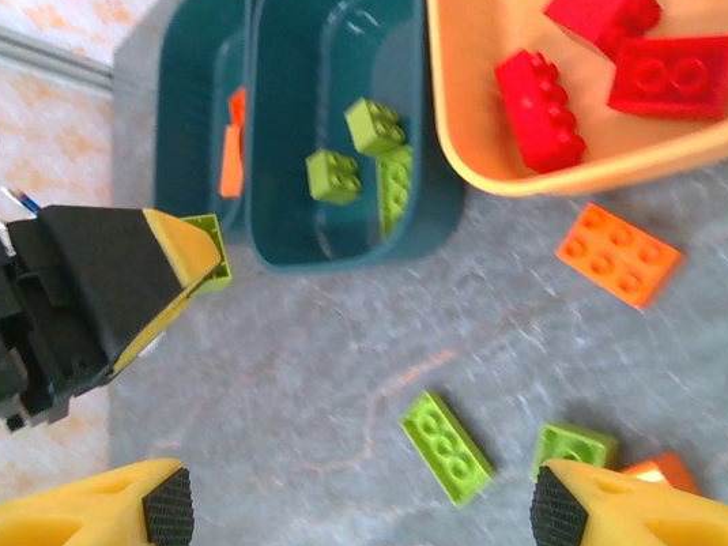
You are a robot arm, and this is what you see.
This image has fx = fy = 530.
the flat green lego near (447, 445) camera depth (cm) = 32.9
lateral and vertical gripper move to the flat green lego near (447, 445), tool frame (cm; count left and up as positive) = -5.4, -16.2
